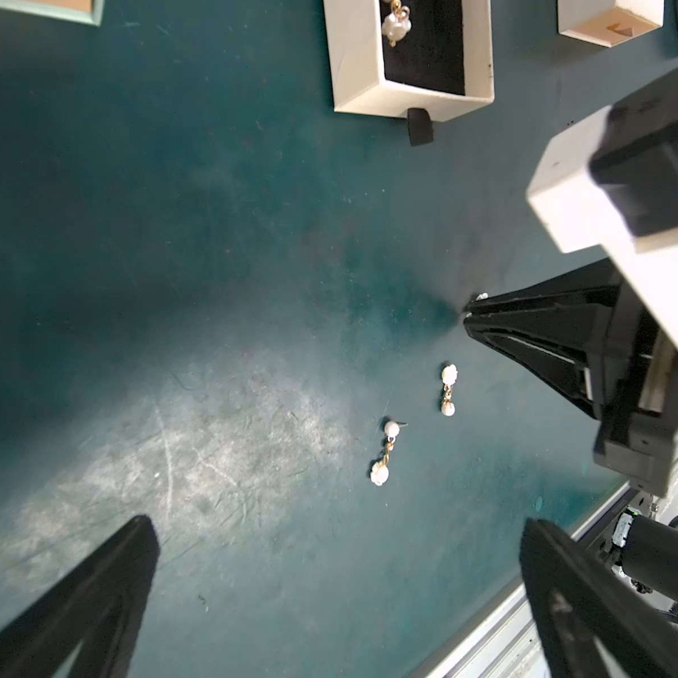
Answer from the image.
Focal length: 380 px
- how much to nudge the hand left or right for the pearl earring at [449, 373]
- The off-center distance of the pearl earring at [449, 373] from the gripper centerline is 0.064 metres right.
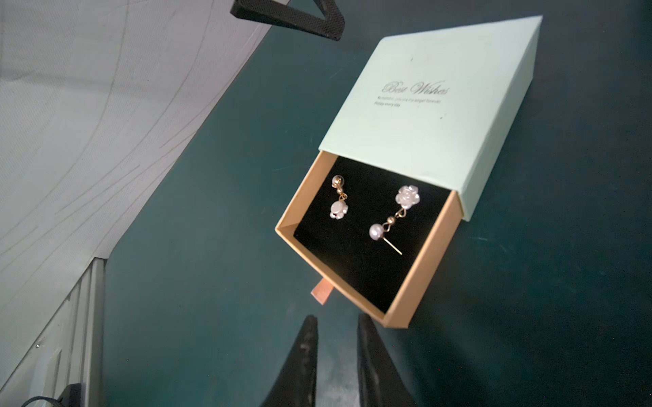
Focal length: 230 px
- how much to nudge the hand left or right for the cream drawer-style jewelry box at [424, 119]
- The off-center distance of the cream drawer-style jewelry box from the gripper centerline is 0.045 metres right.
